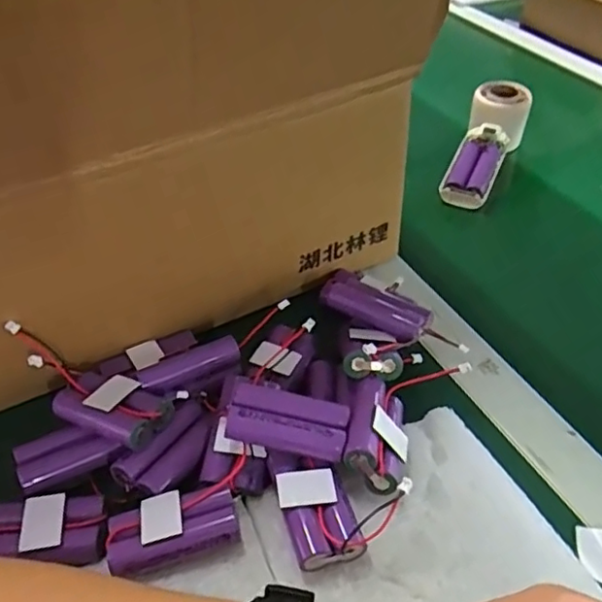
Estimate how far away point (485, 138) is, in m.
0.598
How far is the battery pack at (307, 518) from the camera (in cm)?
33.1
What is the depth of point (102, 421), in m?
0.359
